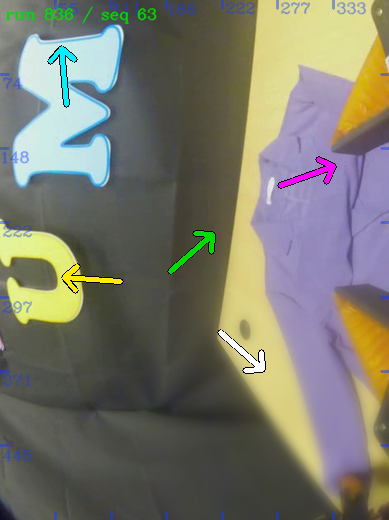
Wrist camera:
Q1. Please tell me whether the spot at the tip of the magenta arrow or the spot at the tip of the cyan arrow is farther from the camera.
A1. the spot at the tip of the cyan arrow

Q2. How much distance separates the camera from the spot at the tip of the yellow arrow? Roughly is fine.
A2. 59 centimetres

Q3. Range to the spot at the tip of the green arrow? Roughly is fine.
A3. 65 centimetres

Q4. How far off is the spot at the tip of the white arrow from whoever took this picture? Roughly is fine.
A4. 56 centimetres

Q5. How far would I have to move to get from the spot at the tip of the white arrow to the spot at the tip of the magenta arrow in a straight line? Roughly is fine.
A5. 46 centimetres

